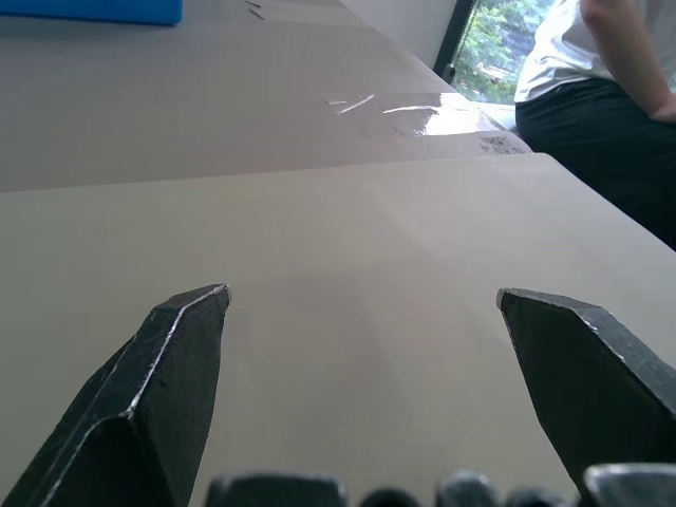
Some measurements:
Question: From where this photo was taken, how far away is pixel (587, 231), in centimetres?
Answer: 23.6 centimetres

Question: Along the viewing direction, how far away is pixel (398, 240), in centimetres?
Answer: 19.2 centimetres

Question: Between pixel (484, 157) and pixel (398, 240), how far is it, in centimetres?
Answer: 13.2 centimetres

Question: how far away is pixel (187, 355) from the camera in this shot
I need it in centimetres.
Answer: 7.5 centimetres

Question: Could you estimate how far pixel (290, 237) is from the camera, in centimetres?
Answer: 17.7 centimetres

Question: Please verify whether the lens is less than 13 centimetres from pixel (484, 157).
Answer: Nope

